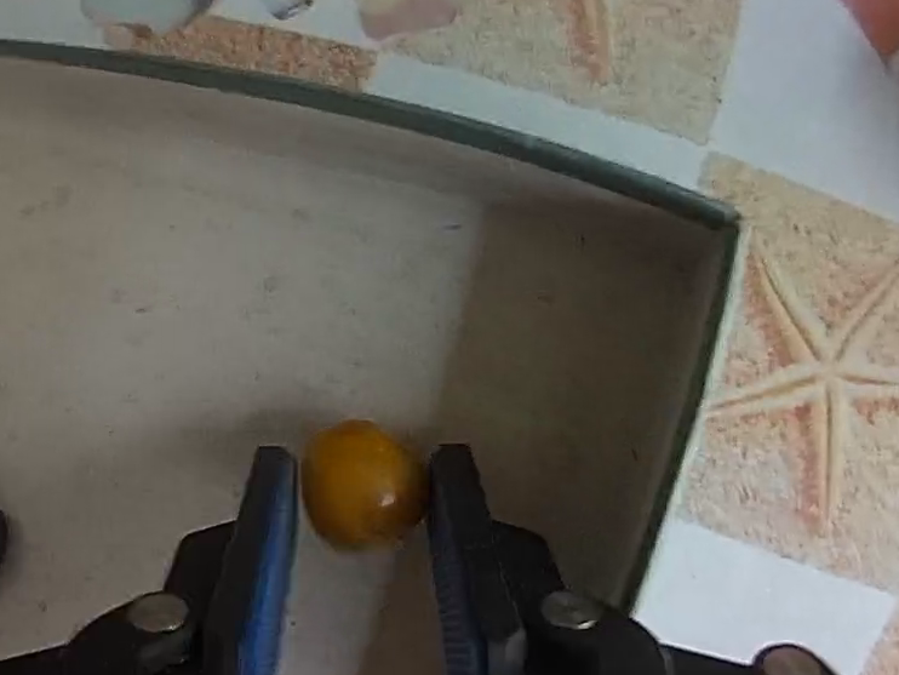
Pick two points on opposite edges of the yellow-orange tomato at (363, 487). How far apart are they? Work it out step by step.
Physical size: about 2.1 cm
Endpoints: (353, 419), (373, 544)
Size in the image = sqrt((373 - 353)^2 + (544 - 419)^2) = 127 px
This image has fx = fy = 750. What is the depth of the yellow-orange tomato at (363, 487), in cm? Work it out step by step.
Distance = focal length * physical size / size in the image = 750 * 2.1 / 127 = 12.4 cm
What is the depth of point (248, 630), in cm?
7.6
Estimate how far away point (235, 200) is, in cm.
14.6
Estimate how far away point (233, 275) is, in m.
0.14
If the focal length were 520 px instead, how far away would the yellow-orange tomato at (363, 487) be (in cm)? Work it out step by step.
Distance = focal length * physical size / size in the image = 520 * 2.1 / 127 = 8.6 cm
